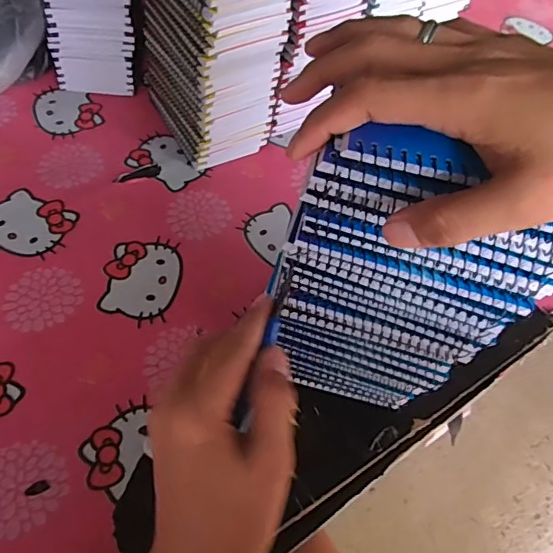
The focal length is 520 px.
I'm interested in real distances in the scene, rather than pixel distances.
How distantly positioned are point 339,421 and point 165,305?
183 mm

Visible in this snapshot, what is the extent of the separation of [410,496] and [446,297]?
46.09 inches

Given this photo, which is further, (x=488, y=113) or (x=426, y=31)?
(x=426, y=31)

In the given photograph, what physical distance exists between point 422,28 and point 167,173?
0.373 meters

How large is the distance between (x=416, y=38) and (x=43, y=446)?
0.376m

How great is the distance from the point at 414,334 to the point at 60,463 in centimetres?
27.6

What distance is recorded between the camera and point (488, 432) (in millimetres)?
1452

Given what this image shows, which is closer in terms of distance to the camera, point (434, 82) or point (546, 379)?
point (434, 82)

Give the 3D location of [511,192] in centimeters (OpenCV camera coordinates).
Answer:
(8.7, -3.3, 19.9)

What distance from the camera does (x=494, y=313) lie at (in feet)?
0.962

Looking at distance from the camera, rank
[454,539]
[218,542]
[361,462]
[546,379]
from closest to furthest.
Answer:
[218,542]
[361,462]
[454,539]
[546,379]

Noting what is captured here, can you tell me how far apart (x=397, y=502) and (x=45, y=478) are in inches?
43.39

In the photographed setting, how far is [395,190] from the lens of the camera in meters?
0.226

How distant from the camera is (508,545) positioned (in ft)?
4.378

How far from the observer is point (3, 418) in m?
0.399

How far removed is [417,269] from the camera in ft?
0.933

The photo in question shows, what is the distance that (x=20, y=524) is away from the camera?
36.7cm

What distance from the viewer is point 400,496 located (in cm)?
131.9

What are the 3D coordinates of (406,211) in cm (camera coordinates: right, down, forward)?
(5.5, -2.9, 22.4)

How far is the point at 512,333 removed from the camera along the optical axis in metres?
0.523

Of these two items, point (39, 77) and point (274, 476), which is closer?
point (274, 476)

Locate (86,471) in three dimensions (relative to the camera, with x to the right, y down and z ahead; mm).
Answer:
(-144, 145, 391)

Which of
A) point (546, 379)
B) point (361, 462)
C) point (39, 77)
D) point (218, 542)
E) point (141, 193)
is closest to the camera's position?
point (218, 542)
